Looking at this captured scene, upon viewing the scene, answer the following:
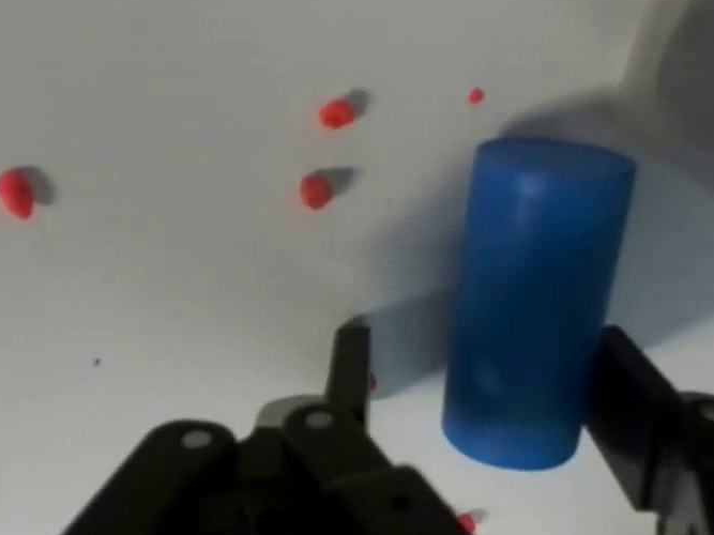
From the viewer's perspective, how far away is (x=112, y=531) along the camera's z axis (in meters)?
0.098

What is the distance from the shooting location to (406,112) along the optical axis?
15.5 centimetres

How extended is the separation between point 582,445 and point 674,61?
0.315 ft

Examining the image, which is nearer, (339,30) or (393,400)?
(339,30)

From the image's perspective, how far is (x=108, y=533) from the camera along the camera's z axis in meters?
0.097

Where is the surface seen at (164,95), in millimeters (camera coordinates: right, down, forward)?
(-34, -31, 140)

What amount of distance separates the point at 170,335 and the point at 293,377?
29 mm

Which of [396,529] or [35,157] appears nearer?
[396,529]

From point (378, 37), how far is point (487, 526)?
5.02 inches

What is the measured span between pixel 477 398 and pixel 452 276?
0.094 ft

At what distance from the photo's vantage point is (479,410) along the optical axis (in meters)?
0.158

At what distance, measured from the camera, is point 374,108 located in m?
0.153

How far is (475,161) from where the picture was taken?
6.07 inches

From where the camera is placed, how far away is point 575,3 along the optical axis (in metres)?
0.156

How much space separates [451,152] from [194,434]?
0.078 m

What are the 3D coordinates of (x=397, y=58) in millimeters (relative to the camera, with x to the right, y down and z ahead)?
(8, -40, 150)

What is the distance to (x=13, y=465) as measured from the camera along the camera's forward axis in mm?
159

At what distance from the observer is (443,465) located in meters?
0.192

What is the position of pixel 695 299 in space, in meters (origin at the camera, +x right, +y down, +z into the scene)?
(0.083, 0.008, 0.195)

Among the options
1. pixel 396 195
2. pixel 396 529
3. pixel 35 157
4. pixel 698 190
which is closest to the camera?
pixel 396 529

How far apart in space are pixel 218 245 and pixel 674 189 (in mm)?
103

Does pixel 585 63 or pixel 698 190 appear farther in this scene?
pixel 698 190

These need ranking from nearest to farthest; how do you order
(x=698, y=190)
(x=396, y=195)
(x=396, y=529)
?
(x=396, y=529) → (x=396, y=195) → (x=698, y=190)
